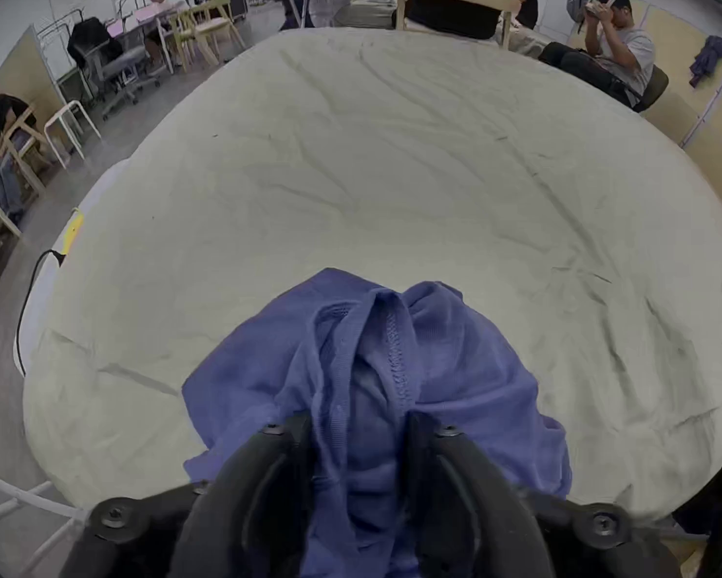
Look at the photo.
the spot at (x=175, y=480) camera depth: 12.3 centimeters
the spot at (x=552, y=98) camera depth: 41.4 centimeters
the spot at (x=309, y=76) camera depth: 36.8 centimeters
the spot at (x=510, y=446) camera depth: 10.6 centimeters
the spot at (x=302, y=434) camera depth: 8.3 centimeters
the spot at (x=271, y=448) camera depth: 7.2 centimeters
